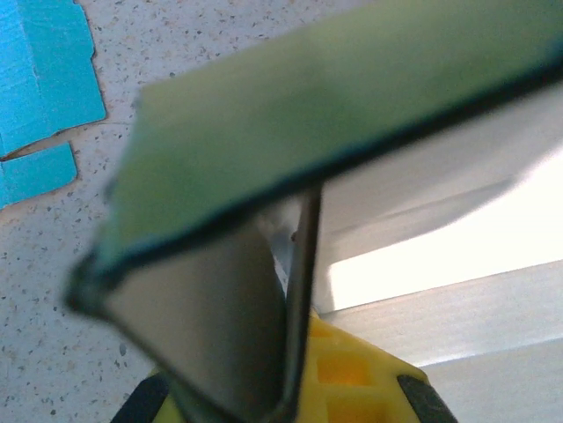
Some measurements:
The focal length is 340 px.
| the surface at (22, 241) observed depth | 0.176 meters. |
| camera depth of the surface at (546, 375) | 0.131 meters. |
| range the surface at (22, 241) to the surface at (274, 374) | 0.176 meters. |
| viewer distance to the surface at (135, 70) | 0.192 meters. |
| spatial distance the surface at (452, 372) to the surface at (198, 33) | 0.208 meters. |
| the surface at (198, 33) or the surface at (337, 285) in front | The surface at (337, 285). |
